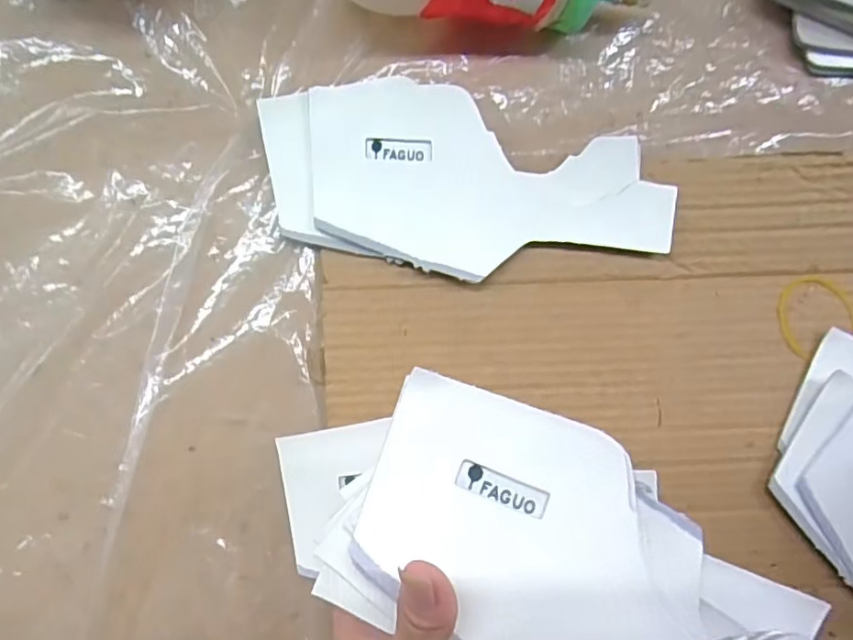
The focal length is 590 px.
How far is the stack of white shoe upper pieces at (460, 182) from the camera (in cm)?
31.2
